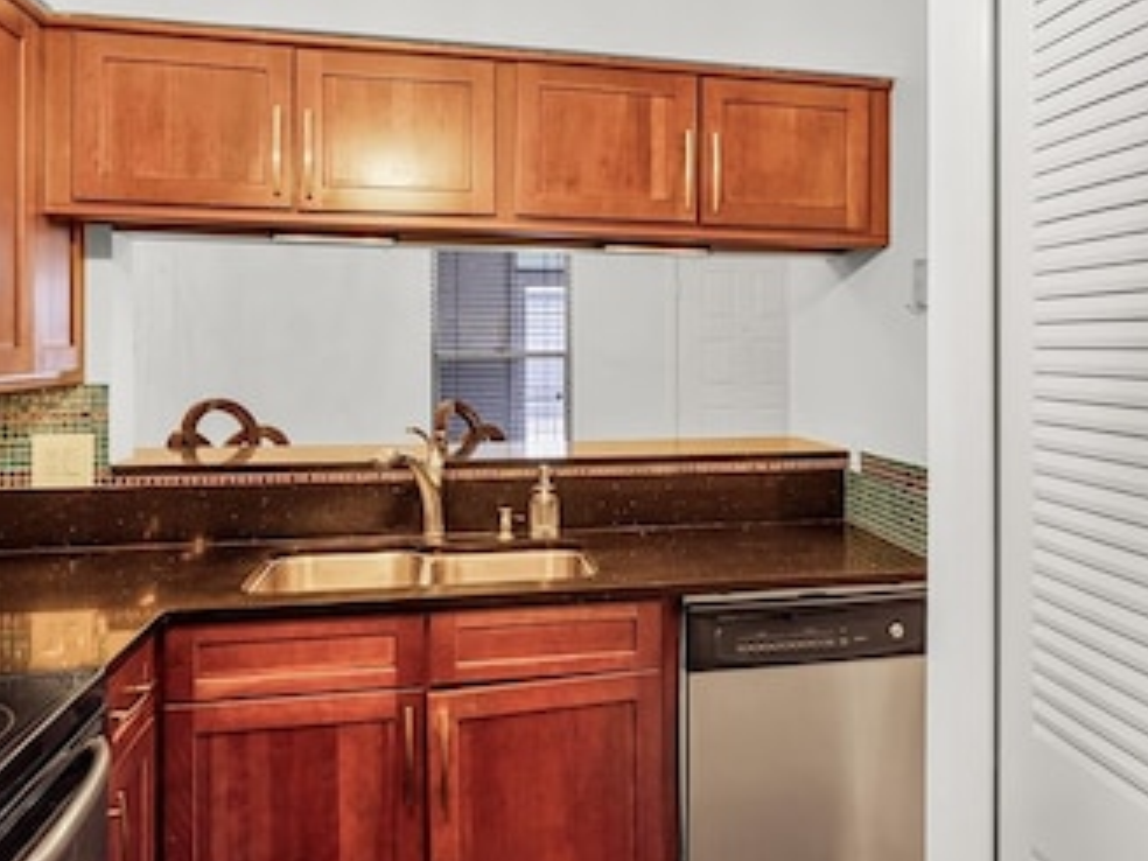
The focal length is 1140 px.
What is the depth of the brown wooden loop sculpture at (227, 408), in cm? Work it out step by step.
Opposite edges: (165, 445), (289, 438)
Physical span ≈ 32.9 cm
Apparent span = √((289 − 165)² + (445 − 438)²) = 124 px
Distance from the camera = focal length × physical span ÷ apparent span = 1140 × 32.9 ÷ 124 = 302.5 cm
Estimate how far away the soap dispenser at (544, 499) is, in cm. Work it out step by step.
Opposite edges: (545, 465), (545, 541)
Physical span ≈ 19.8 cm
Apparent span = 541 − 465 = 76 px
Distance from the camera = focal length × physical span ÷ apparent span = 1140 × 19.8 ÷ 76 = 297.0 cm
